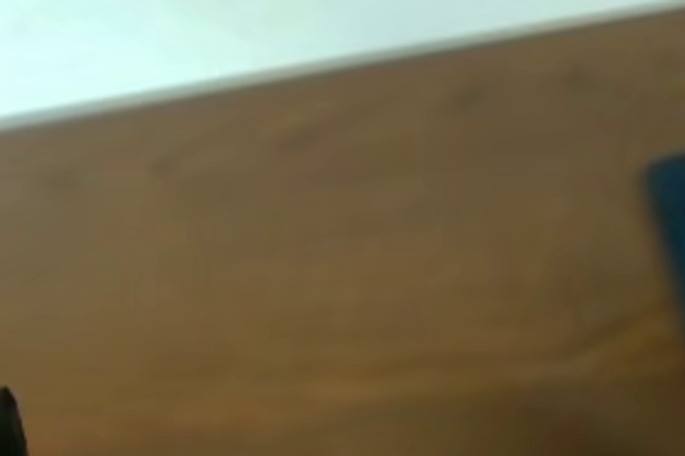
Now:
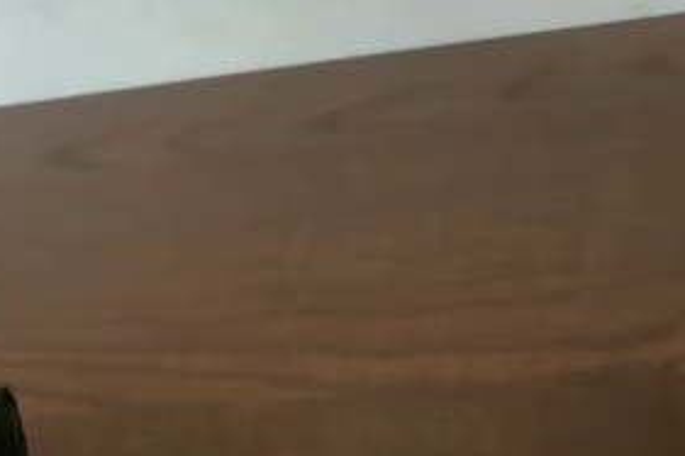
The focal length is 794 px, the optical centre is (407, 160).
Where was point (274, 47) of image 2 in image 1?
[235, 62]
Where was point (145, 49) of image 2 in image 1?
[113, 69]
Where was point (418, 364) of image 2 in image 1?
[392, 382]
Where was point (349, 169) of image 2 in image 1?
[318, 192]
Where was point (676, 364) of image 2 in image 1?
[593, 374]
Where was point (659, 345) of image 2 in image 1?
[580, 358]
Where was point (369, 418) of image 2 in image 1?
[358, 432]
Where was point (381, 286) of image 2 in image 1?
[356, 310]
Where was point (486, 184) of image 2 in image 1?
[437, 206]
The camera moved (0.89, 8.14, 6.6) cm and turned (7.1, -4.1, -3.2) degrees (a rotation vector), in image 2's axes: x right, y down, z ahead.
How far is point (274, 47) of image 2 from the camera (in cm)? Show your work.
In image 1: (235, 62)
Lens distortion: small
Corrected for the turn = (235, 62) rotated by (-7.1, 4.1, 3.2) degrees = (298, 154)
Disparity in y = 154 - 47 = 107 px
Pixels from centre = 154 - 160 = -6 px
Depth = (focal length * move down - pixels from centre * move ahead) / disparity = (794 * 8.14 - (-6) * 6.6) / 107 = (6463.16 - (-39.6)) / 107 = 6502.76 / 107 = 60.8 cm
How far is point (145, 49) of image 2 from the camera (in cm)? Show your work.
In image 1: (113, 69)
Lens distortion: small
Corrected for the turn = (113, 69) rotated by (-7.1, 4.1, 3.2) degrees = (181, 155)
Disparity in y = 155 - 49 = 106 px
Pixels from centre = 155 - 160 = -5 px
Depth = (focal length * move down - pixels from centre * move ahead) / disparity = (794 * 8.14 - (-5) * 6.6) / 106 = (6463.16 - (-33)) / 106 = 6496.16 / 106 = 61.3 cm
